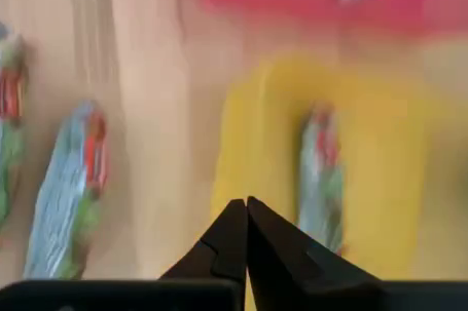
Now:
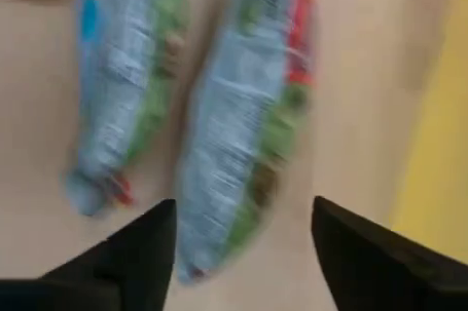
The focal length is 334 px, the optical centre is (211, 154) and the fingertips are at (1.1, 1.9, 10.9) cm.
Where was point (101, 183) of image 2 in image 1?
out of view
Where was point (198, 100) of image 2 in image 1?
[38, 196]
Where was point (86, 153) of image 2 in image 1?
out of view
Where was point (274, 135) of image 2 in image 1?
[82, 219]
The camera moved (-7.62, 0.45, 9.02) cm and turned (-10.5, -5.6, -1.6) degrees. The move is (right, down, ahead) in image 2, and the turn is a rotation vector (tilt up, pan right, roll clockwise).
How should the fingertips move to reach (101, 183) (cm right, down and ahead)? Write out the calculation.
Match in image 1: out of view, so can't triangulate
Depth by eye ≈ 9.8 cm
Right of the camera = (x - centre x) * depth / focal length = (101 - 211) * 9.8 / 334 = -3.2 cm
Down from the camera = (y - centre y) * depth / focal length = (183 - 154) * 9.8 / 334 = 0.9 cm
From the fingertips = (right, down, depth) - fingertips = (-3.2, 0.9, 9.8) - (1.1, 1.9, 10.9) = (-4.3, -1.0, -1.1) cm
Between the fingers? maybe
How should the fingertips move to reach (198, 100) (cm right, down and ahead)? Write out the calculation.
Match in image 1: (38, 196)
Lens distortion: small
With the camera's turn undone = (38, 196) rotated by (10.5, 5.6, 1.6) degrees = (78, 130)
Parallax in x = 78 - 198 = -120 px
Pixels from centre = 78 - 211 = -133 px
Depth = (focal length * move right - pixels from centre * move ahead) / parallax = (334 * (-7.62) - (-133) * 9.02) / (-120) = (-2545.08 - (-1199.66)) / (-120) = -1345.42 / (-120) = 11.2 cm
Right of the camera = (x - centre x) * depth / focal length = (198 - 211) * 11.2 / 334 = -0.4 cm
Down from the camera = (y - centre y) * depth / focal length = (100 - 154) * 11.2 / 334 = -1.8 cm
From the fingertips = (right, down, depth) - fingertips = (-0.4, -1.8, 11.2) - (1.1, 1.9, 10.9) = (-1.5, -3.7, 0.3) cm
Between the fingers? no
